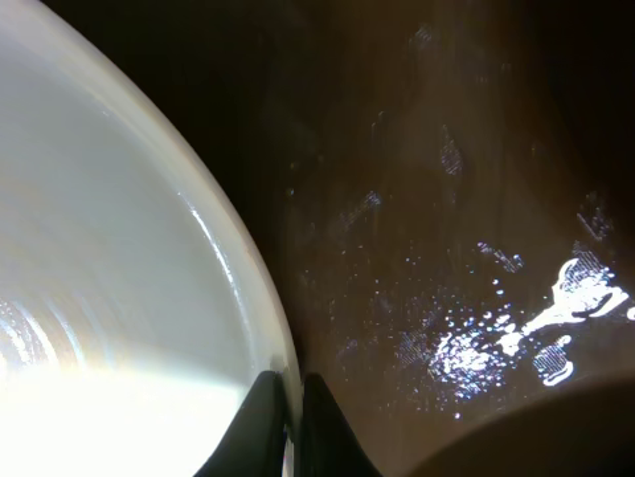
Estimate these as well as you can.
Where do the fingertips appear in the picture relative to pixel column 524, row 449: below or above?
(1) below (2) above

(2)

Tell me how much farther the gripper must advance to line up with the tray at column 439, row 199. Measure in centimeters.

0.7cm.

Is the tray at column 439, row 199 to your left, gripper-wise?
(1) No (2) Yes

(1)

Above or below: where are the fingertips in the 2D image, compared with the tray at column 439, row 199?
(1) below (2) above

(1)

